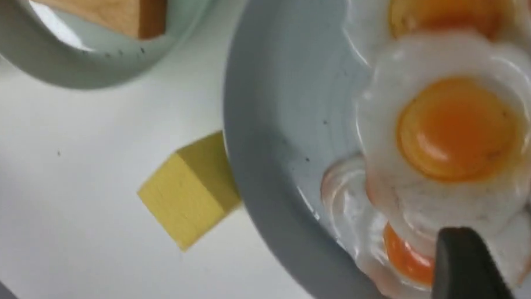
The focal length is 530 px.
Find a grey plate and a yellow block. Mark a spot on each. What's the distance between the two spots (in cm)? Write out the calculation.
Grey plate: pixel (296, 77), depth ≈ 22.6 cm
Yellow block: pixel (187, 193), depth ≈ 22.9 cm
Difference across the image ≈ 6.9 cm
Depth difference = 22.9 − 22.6 = 0.3 cm
Distance = √(difference across the image² + depth difference²) = √(6.9² + 0.3²) = 6.9 cm
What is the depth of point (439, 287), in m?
0.101
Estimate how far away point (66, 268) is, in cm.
33.6
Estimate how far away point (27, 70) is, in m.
0.270
